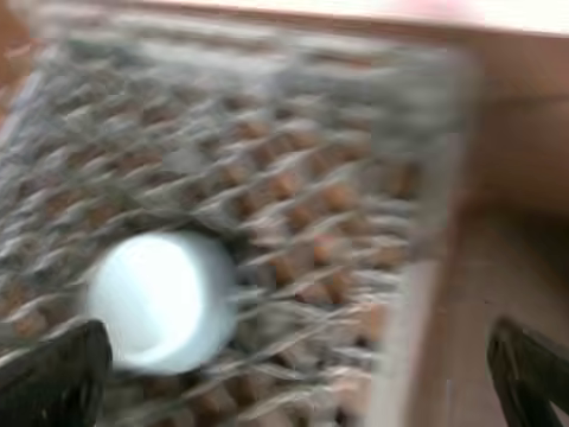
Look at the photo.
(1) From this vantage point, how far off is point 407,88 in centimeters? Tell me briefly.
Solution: 33 cm or so.
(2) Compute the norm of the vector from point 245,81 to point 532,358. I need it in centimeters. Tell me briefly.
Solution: approx 38 cm
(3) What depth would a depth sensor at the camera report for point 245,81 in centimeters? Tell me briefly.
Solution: 40 cm from the camera.
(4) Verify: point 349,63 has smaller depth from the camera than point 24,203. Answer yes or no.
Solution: yes
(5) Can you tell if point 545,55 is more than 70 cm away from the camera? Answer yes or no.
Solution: no
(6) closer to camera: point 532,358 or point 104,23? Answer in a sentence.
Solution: Point 532,358 is in front.
